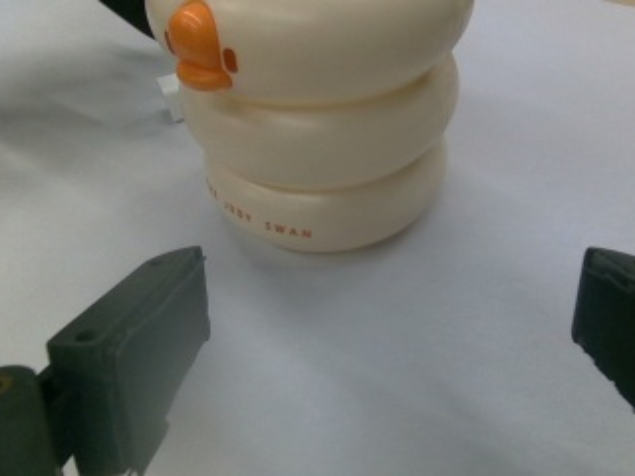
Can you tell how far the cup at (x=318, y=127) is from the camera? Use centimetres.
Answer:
roughly 12.5 cm
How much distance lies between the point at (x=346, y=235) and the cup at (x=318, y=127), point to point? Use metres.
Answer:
roughly 0.043 m
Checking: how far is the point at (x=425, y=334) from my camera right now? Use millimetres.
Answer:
roughly 144 mm
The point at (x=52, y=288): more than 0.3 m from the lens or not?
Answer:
no
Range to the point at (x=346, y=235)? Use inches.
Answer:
roughly 6.1 in
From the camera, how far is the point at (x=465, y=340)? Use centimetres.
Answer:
roughly 14.1 cm
